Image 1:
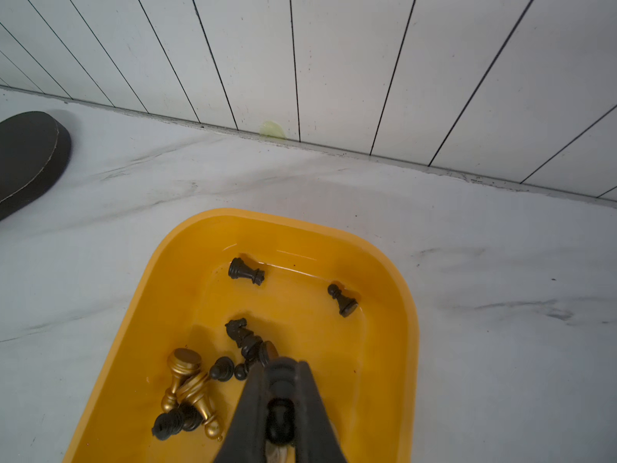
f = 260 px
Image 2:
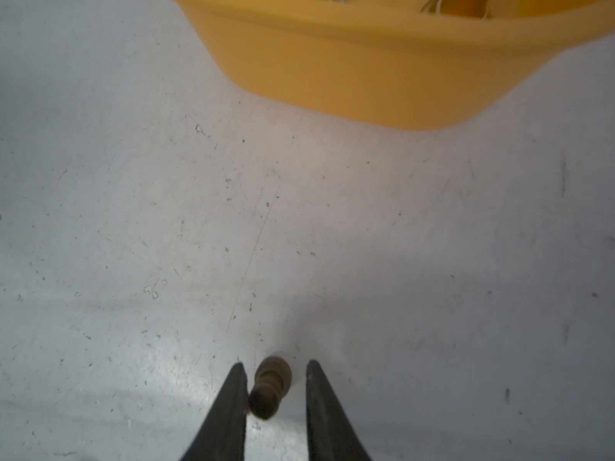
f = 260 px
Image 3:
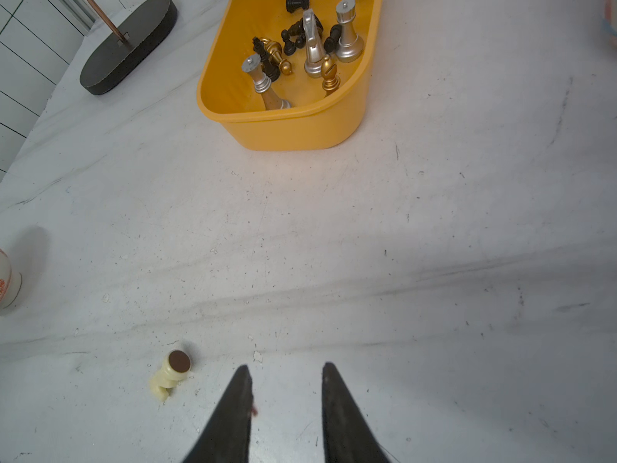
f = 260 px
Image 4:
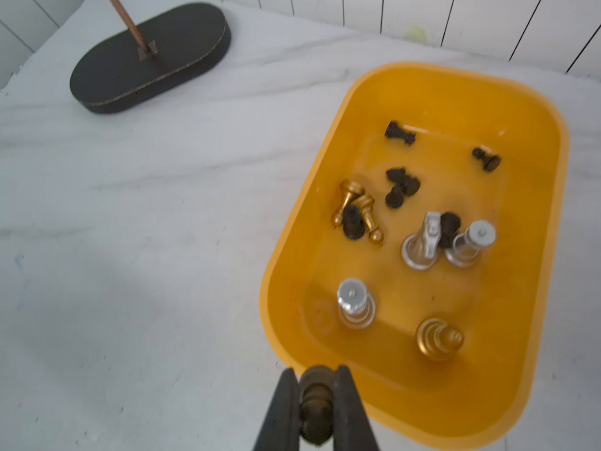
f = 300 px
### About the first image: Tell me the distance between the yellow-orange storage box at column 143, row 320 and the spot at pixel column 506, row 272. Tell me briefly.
It's about 26.7cm.

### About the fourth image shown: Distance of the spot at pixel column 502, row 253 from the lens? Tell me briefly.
About 22.3cm from the camera.

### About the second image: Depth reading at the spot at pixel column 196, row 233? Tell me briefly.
It's about 12.6cm away.

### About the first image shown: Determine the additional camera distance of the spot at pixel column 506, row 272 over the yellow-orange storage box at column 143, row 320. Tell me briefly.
The spot at pixel column 506, row 272 sits 6.7cm further back.

